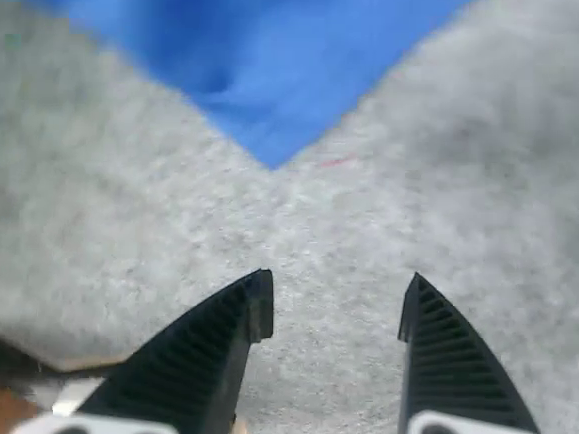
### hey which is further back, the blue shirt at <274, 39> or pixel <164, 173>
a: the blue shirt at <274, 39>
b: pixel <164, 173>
b

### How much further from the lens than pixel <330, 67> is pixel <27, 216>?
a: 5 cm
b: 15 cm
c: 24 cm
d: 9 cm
a

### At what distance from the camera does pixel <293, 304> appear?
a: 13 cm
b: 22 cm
b

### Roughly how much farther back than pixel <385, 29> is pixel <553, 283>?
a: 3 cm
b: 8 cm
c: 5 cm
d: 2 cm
c

